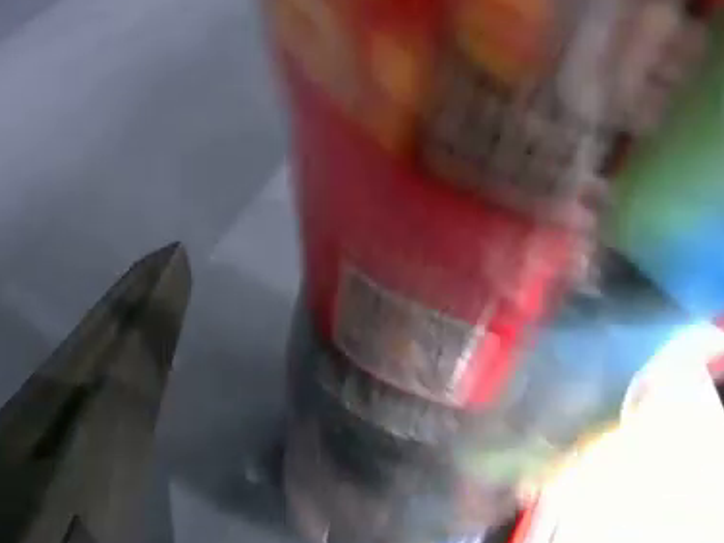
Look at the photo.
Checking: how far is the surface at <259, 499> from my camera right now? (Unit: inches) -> 7.9in
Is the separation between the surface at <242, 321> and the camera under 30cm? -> Yes
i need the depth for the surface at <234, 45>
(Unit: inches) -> 12.9in
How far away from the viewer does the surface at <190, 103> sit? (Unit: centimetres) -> 29.9cm
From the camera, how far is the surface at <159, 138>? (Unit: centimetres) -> 28.5cm
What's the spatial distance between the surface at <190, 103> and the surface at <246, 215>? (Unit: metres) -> 0.072m
